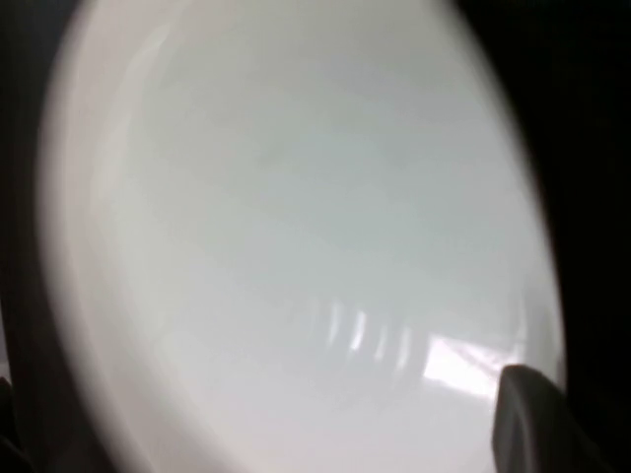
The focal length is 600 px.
Taking pixel (x=441, y=46) as the closer one, how much farther is pixel (x=339, y=396) in centimeters?
3.0 centimetres

Taking pixel (x=498, y=288) as the closer one, how much farther is pixel (x=382, y=421) in centimeters?
2.1 centimetres

Estimate the distance from the camera to pixel (x=402, y=206). Give it in centimeters.
14.2 centimetres

